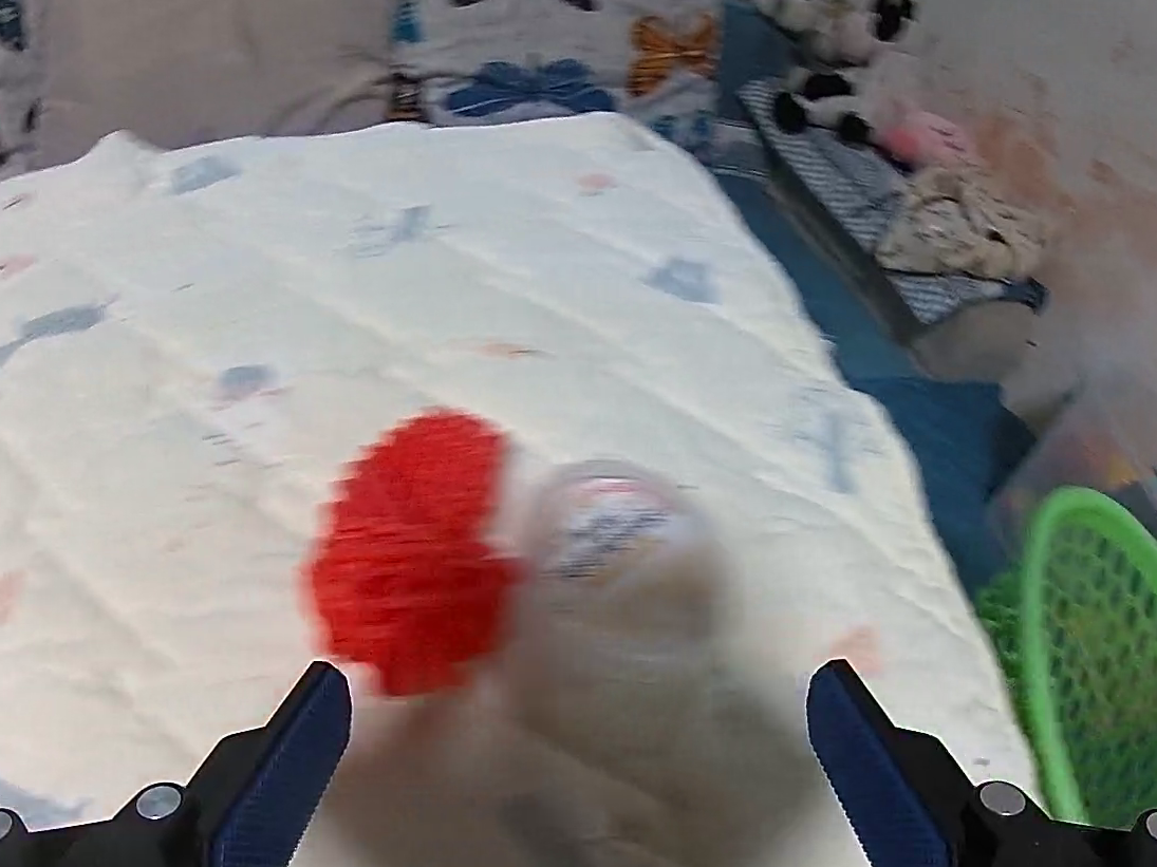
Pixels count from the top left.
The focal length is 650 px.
From the image, the width of the red pompom is estimated at 45 millimeters.
Comparing the red pompom and the white quilt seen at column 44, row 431, the smaller distance from the camera belongs to the red pompom.
